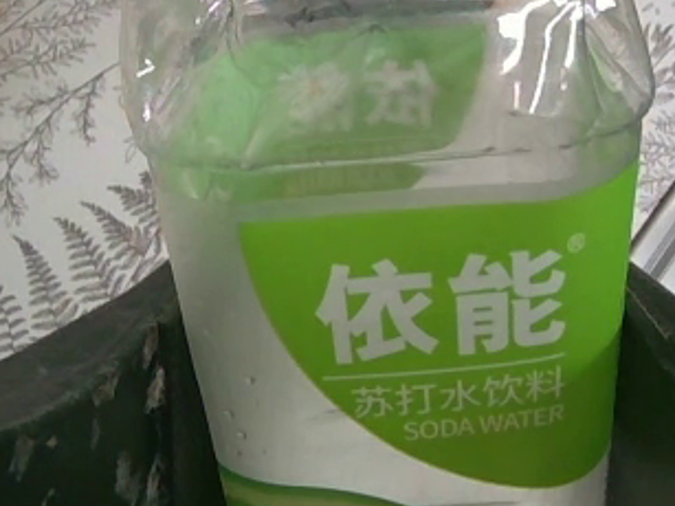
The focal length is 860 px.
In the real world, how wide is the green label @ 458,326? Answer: Around 3.6 cm.
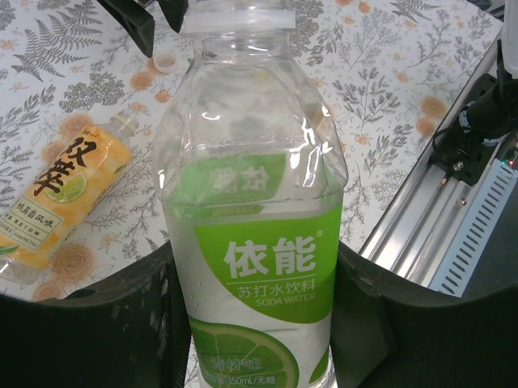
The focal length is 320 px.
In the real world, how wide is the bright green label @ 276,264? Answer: Around 3.6 cm.
